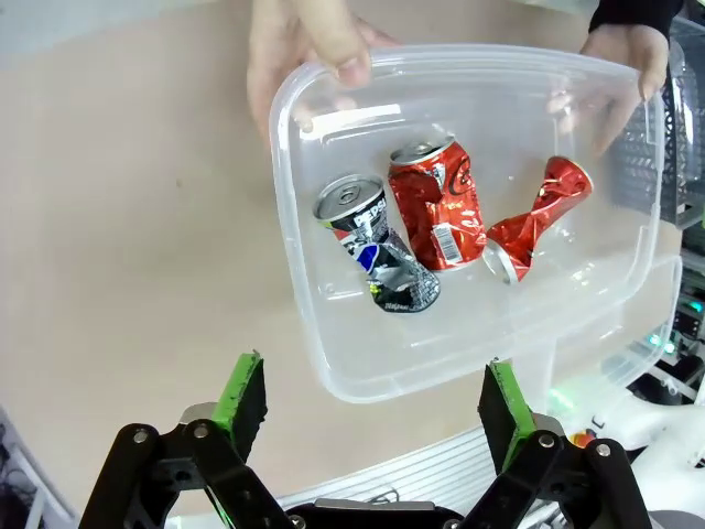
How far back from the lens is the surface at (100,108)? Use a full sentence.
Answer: Along the camera's viewing axis, the surface at (100,108) is 30 cm out.
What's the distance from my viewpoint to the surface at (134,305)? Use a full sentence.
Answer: The surface at (134,305) lies at roughly 37 cm from the camera.
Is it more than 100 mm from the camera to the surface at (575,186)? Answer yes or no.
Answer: Yes.
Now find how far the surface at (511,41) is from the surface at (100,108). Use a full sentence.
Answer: The vector from the surface at (100,108) to the surface at (511,41) has a length of 46 cm.
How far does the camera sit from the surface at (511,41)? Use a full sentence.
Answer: The estimated depth of the surface at (511,41) from the camera is 41 cm.
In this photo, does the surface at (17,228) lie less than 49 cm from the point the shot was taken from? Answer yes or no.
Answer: Yes.
